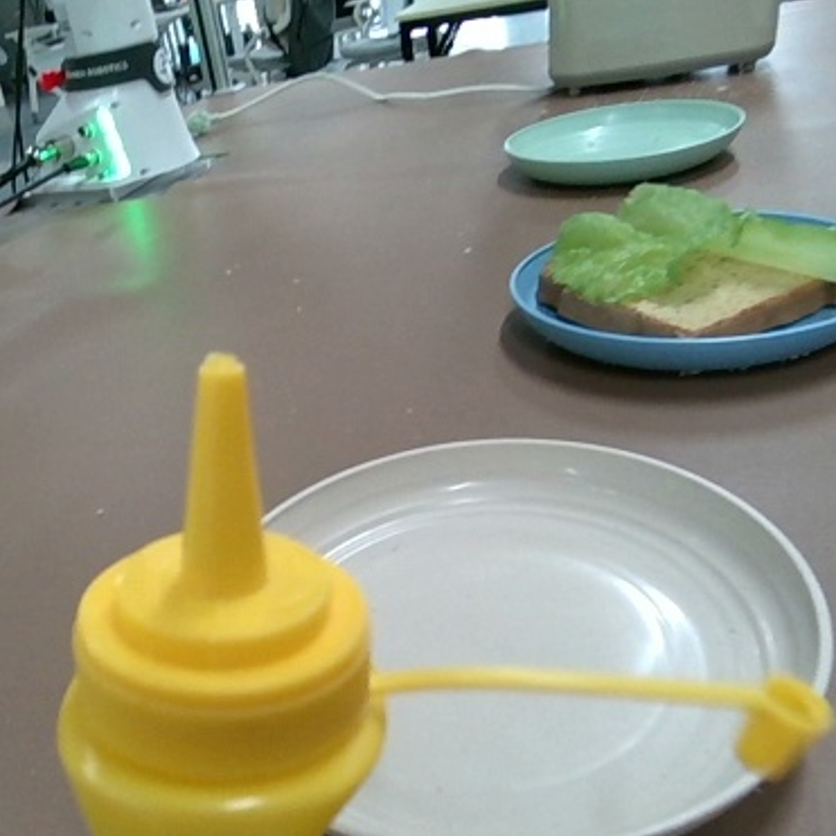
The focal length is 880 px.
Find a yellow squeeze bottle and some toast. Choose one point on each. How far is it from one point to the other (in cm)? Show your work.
Yellow squeeze bottle: at (221, 719), depth ≈ 9.8 cm
Toast: at (726, 296), depth ≈ 45.1 cm
Gap across the image ≈ 26.9 cm
Depth gap = 45.1 - 9.8 = 35.3 cm
Total distance = √(gap across the image² + depth gap²) = √(26.9² + 35.3²) = 44.4 cm
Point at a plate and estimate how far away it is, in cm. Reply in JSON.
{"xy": [571, 555], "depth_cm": 32.2}
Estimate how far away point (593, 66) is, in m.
1.038
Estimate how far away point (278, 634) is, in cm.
10.2
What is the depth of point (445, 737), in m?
0.264
